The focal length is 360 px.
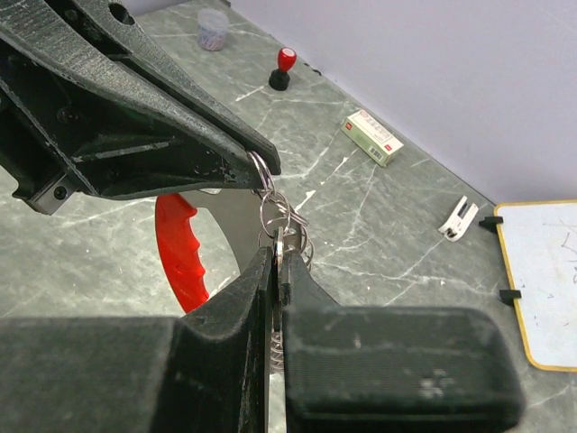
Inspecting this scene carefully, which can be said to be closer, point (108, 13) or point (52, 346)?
point (52, 346)

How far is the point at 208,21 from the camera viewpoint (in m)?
0.683

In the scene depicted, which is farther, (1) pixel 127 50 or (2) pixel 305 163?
(2) pixel 305 163

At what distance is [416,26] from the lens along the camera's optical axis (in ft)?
2.105

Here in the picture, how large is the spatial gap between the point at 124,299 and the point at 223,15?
1.888 ft

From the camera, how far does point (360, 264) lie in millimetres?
548

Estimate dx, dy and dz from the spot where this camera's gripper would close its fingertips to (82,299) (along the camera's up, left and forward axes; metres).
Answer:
(-0.081, 0.241, 0.254)

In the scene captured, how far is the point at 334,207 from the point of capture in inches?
23.39

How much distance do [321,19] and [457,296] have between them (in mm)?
603

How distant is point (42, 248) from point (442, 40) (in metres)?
0.699

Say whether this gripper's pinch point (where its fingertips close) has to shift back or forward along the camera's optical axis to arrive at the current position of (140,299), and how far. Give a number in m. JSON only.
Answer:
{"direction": "forward", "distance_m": 0.273}

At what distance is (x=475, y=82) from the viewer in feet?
2.100

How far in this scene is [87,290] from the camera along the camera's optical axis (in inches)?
16.14

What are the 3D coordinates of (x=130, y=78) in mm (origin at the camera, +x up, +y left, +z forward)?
(48, 59, 125)

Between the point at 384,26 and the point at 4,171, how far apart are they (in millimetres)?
662

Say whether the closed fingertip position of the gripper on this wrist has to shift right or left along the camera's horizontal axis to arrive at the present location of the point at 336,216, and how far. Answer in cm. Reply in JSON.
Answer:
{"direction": "right", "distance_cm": 7.1}

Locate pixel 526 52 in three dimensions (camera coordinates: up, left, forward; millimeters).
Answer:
(262, -377, 570)

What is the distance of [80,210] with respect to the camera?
0.457m

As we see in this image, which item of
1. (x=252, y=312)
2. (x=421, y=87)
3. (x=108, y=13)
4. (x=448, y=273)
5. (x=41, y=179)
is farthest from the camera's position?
(x=421, y=87)

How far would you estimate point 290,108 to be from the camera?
69.1 centimetres

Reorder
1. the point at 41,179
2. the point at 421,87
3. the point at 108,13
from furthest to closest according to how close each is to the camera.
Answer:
the point at 421,87, the point at 41,179, the point at 108,13

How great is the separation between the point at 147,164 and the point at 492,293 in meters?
0.620

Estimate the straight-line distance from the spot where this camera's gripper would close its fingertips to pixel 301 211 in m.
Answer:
0.418

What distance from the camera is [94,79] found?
0.118 m

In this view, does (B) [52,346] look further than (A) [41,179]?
No

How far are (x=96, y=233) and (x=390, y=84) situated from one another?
610mm

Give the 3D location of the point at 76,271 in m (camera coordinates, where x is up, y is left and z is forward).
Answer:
(-0.068, 0.260, 0.417)
